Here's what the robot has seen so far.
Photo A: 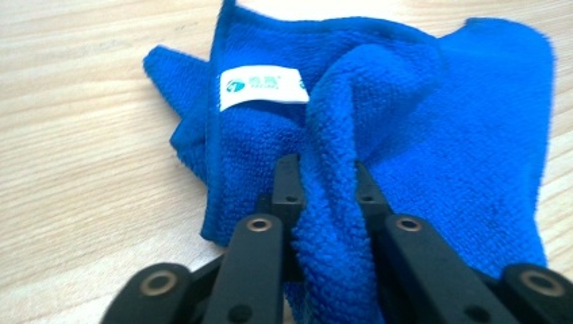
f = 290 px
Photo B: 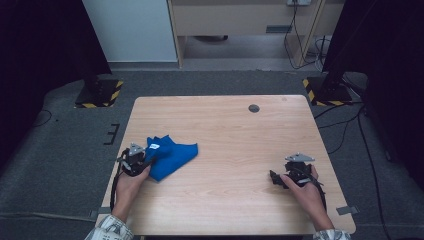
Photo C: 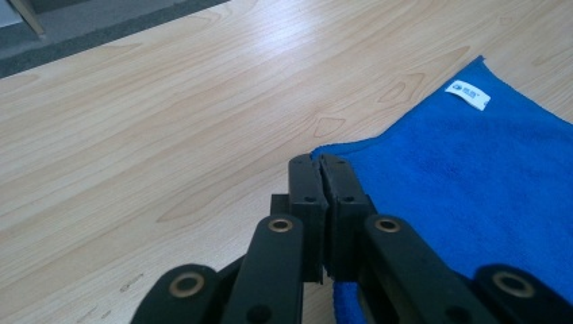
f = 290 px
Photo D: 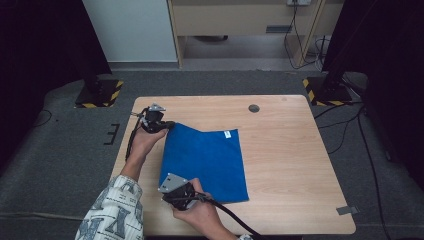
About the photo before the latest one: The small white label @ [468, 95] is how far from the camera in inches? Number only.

10

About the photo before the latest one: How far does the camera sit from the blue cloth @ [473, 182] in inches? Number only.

8

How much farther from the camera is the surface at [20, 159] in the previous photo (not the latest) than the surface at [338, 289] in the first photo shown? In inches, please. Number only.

5

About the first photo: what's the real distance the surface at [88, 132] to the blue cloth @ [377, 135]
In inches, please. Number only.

5

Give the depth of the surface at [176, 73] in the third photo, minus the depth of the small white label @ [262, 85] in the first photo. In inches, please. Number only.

6

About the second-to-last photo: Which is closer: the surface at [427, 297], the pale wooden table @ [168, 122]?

surface at [427, 297]

